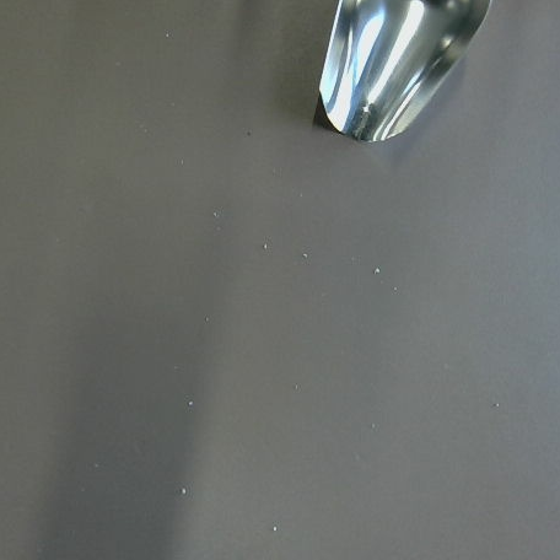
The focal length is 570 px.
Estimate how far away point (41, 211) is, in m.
0.411
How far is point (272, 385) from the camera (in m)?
0.394
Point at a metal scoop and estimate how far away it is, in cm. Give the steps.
Location: (404, 22)
Endpoints: (333, 32), (454, 62)
Span in the image = √((454 - 333)² + (62 - 32)²) = 125 px
Actual span ≈ 8.7 cm
Depth = focal length · actual span / span in the image = 570 · 8.7 / 125 = 39.7 cm
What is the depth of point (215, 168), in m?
0.413
